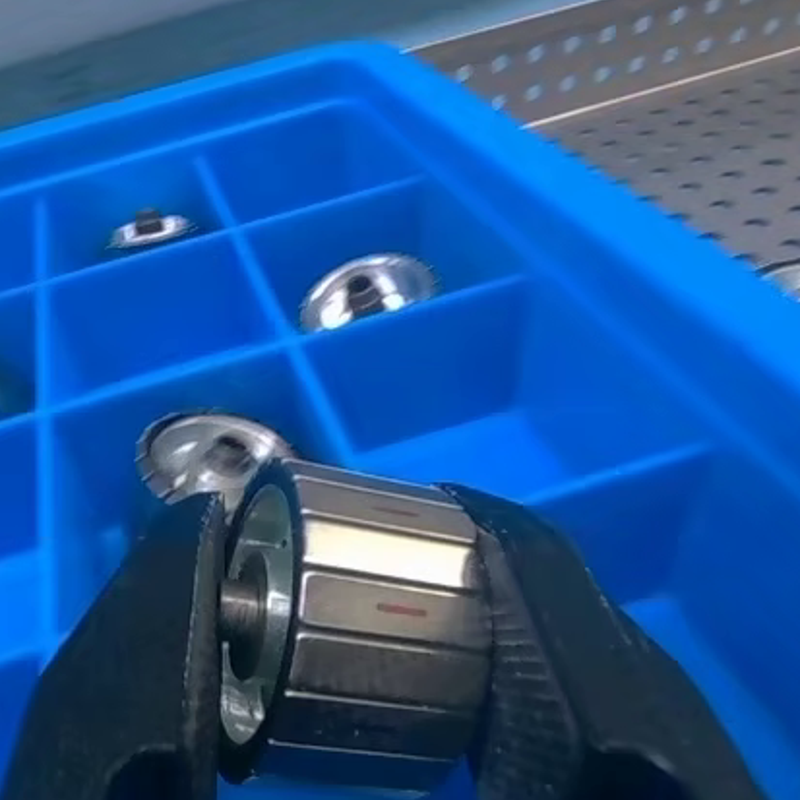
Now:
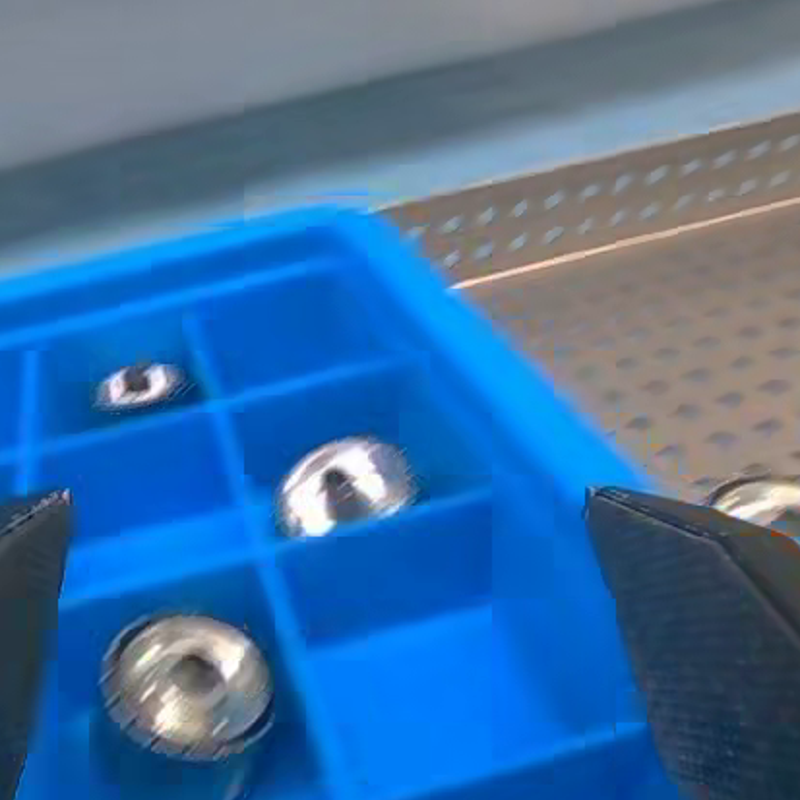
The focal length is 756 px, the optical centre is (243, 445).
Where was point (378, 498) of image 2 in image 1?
[404, 301]
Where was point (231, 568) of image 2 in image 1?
[259, 361]
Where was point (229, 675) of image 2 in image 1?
[261, 457]
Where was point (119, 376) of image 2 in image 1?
[132, 224]
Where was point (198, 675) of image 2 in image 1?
[231, 460]
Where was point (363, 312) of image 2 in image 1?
[378, 139]
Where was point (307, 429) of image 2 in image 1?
[326, 251]
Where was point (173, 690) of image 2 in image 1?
[208, 474]
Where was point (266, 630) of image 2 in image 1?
[299, 423]
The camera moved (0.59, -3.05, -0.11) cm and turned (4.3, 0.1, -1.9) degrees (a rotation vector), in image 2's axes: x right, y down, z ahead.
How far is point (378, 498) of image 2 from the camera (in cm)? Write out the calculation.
In image 1: (404, 301)
Lens distortion: small
Without the rotation = (404, 301) rotated by (-4.3, -0.1, 1.9) degrees = (405, 364)
Parallax in y = 364 - 498 = -134 px
Pixels from centre = 364 - 445 = -81 px
Depth = (focal length * move down - pixels from centre * move ahead) / parallax = (756 * (-3.05) - (-81) * (-0.11)) / (-134) = (-2305.8 - 8.91) / (-134) = -2314.71 / (-134) = 17.3 cm
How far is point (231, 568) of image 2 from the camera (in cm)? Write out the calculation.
In image 1: (259, 361)
Lens distortion: small
Without the rotation = (259, 361) rotated by (-4.3, -0.1, 1.9) degrees = (259, 419)
Parallax in y = 419 - 568 = -149 px
Pixels from centre = 419 - 445 = -26 px
Depth = (focal length * move down - pixels from centre * move ahead) / parallax = (756 * (-3.05) - (-26) * (-0.11)) / (-149) = (-2305.8 - 2.86) / (-149) = -2308.66 / (-149) = 15.5 cm
